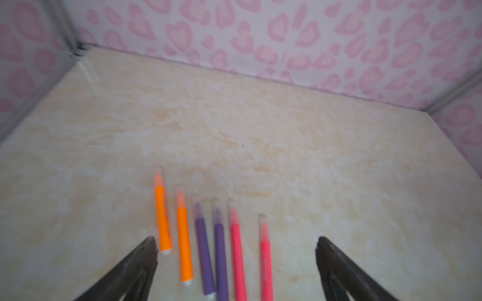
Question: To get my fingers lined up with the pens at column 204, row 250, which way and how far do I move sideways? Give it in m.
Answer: left by 0.046

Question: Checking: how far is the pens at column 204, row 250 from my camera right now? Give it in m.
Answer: 0.247

